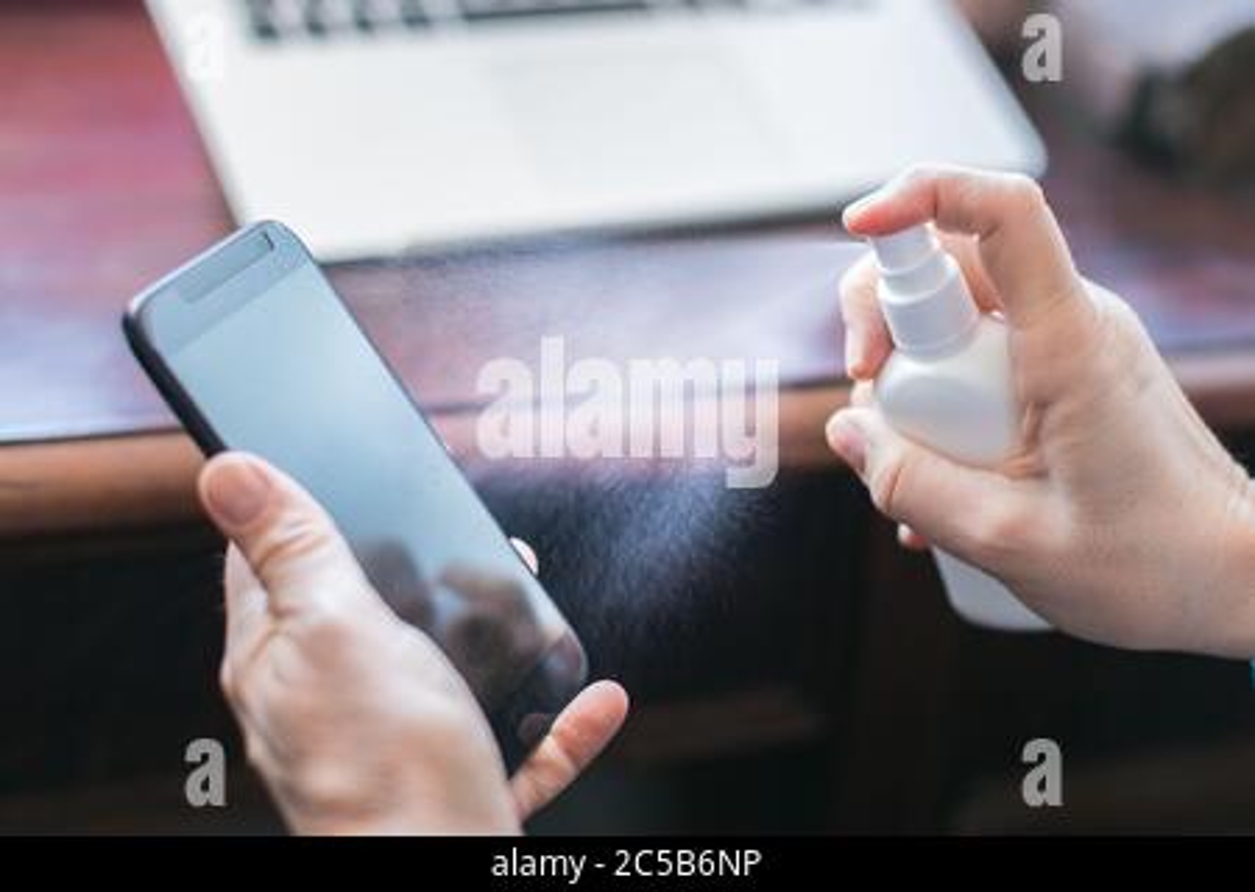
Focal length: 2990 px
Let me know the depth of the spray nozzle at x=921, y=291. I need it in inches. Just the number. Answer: 33.8
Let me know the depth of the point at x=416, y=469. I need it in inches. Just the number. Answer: 34.7
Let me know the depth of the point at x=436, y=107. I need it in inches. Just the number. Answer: 42.7
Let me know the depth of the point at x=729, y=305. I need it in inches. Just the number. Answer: 39.9
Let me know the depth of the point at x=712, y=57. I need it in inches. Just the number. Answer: 44.9
